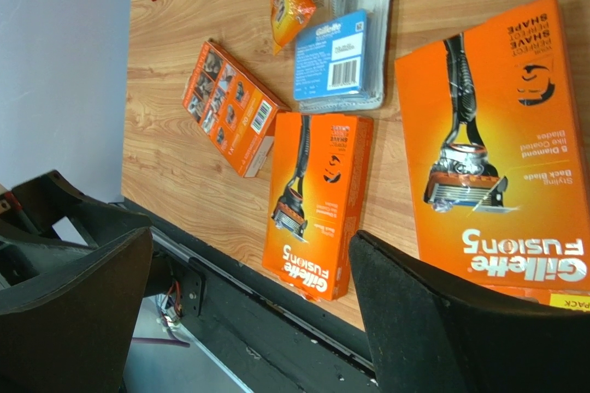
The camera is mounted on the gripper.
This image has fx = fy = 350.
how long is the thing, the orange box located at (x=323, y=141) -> about 7.2 inches
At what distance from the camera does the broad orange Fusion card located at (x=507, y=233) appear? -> about 9.0 inches
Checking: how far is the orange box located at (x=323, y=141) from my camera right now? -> about 13.2 inches
